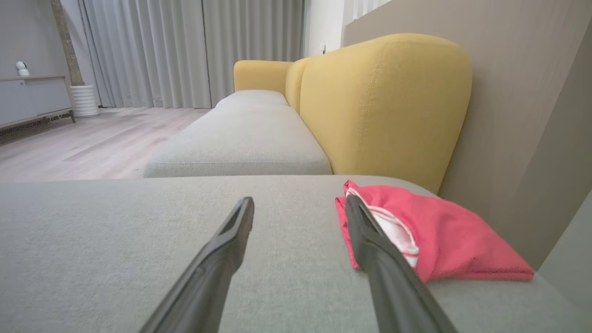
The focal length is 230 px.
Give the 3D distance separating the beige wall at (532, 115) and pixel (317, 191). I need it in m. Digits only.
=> 0.493
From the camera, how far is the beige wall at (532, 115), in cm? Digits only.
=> 46.1
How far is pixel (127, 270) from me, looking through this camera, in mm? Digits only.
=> 231
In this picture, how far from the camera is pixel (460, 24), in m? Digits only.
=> 0.606
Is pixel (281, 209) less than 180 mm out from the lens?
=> No.
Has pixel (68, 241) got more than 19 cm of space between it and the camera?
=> Yes.
